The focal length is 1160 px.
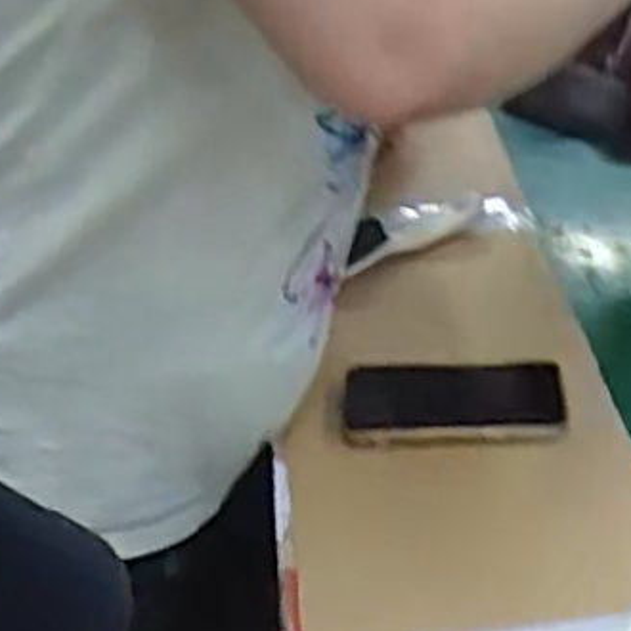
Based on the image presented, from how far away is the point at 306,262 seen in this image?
0.764 m

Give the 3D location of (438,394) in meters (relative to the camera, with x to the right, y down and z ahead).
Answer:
(0.089, 0.057, 0.833)

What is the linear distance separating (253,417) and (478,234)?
0.343 meters

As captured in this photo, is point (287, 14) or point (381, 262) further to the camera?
point (381, 262)

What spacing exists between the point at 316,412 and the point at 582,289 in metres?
0.302

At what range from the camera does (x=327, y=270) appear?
81.1cm

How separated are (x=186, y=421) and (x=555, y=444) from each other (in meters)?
0.255

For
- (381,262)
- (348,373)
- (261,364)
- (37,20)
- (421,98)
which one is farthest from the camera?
(381,262)

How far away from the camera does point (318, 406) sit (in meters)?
0.845

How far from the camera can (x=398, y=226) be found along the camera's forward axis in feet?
3.565

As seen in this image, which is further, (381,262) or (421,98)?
(381,262)

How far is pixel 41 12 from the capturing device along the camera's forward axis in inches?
25.21

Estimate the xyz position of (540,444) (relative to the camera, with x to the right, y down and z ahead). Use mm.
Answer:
(156, 90, 793)

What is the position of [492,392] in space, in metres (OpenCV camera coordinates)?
(0.127, 0.056, 0.828)

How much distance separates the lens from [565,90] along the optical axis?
914 millimetres

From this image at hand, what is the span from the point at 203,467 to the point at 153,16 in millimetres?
287

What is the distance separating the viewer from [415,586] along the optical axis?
2.556 ft

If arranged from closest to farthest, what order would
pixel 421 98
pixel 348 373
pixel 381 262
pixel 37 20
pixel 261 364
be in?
pixel 421 98 → pixel 37 20 → pixel 261 364 → pixel 348 373 → pixel 381 262

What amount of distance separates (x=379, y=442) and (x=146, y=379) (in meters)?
0.194

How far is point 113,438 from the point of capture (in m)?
0.695

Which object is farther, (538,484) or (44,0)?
(538,484)

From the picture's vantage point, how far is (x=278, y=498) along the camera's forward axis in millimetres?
790

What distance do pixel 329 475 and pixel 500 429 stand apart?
0.404 ft
